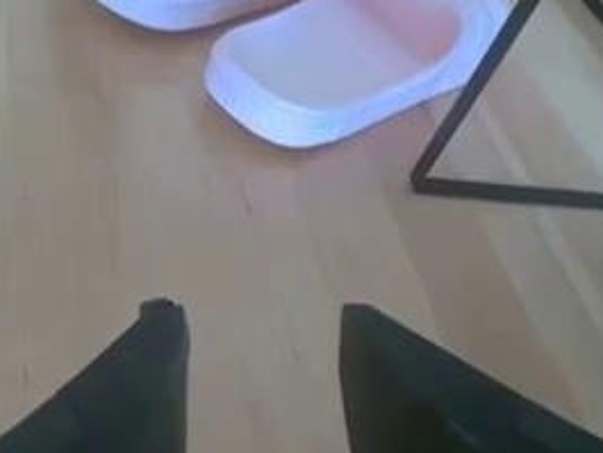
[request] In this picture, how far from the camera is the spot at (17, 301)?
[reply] Approx. 274 millimeters.
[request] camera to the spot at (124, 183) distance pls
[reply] Approx. 333 millimeters.
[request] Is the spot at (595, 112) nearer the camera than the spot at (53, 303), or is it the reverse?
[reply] The spot at (53, 303).
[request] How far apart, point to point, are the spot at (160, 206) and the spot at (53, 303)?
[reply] Approx. 73 millimeters.
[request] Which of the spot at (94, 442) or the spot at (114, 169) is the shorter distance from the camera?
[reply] The spot at (94, 442).
